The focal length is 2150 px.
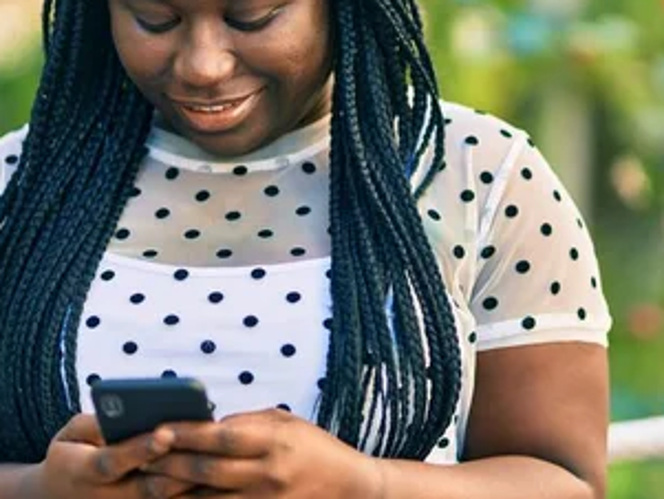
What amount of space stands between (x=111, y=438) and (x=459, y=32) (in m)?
3.01

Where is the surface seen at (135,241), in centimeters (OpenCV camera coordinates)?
(-17, -1, 183)

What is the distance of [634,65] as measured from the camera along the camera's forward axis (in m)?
5.54

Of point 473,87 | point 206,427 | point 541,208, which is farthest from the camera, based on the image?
point 473,87

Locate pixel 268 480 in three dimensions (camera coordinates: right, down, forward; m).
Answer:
(-0.05, 0.16, 1.54)

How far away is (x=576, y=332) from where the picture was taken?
179 centimetres

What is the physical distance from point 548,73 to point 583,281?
4.39 metres

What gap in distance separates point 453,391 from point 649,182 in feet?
9.52

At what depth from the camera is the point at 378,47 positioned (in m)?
1.84

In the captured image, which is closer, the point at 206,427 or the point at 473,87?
the point at 206,427

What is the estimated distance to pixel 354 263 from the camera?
5.82 feet

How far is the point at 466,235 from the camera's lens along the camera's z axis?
182 cm

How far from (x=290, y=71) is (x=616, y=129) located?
639 cm

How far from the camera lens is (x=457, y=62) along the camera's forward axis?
15.2 feet

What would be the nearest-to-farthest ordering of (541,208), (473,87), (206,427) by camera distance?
(206,427)
(541,208)
(473,87)

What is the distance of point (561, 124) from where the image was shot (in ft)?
22.3

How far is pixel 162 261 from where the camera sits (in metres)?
1.81

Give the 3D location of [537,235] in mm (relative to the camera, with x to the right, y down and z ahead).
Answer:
(174, -12, 1815)

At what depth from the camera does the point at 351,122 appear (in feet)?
5.96

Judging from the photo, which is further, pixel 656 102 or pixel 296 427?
pixel 656 102

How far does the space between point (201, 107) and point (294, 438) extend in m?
0.33

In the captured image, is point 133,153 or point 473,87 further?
point 473,87

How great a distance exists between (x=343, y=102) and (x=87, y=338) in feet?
0.96
